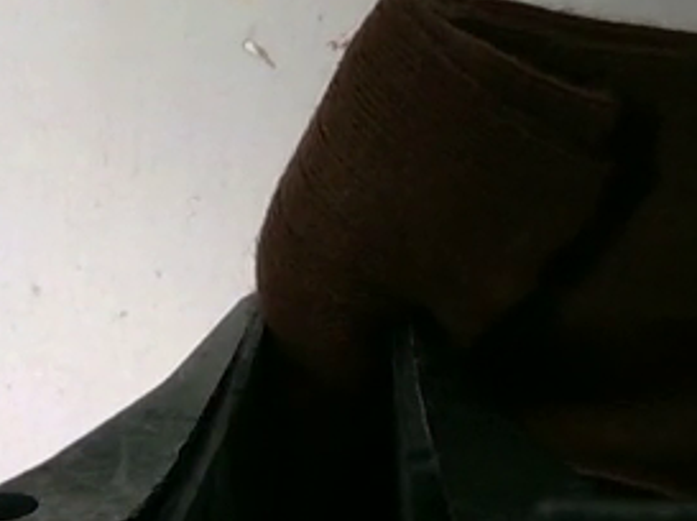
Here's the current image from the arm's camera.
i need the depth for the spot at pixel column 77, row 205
approximately 19.1 centimetres
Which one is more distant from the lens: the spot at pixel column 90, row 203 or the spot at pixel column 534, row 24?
the spot at pixel column 90, row 203
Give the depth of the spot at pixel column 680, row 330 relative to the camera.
approximately 13.7 centimetres
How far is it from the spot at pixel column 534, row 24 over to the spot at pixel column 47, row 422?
approximately 13.7 centimetres
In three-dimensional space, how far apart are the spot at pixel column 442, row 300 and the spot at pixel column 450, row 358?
approximately 1.3 centimetres
